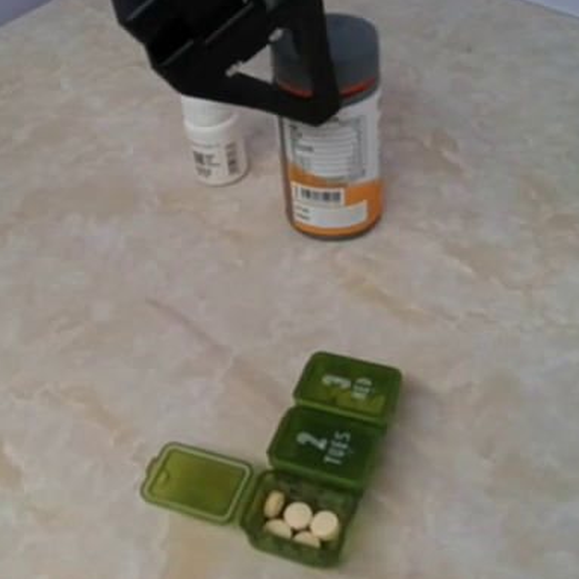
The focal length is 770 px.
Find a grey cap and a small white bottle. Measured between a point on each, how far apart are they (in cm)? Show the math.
Grey cap: at (352, 35), depth ≈ 33.5 cm
Small white bottle: at (218, 145), depth ≈ 43.5 cm
Gap in the image plane ≈ 6.7 cm
Depth gap = 43.5 - 33.5 = 10.0 cm
Total distance = √(gap in the image plane² + depth gap²) = √(6.7² + 10.0²) = 12.0 cm
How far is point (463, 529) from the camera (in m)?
0.29
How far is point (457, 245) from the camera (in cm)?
39.3
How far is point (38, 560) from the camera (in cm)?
31.3
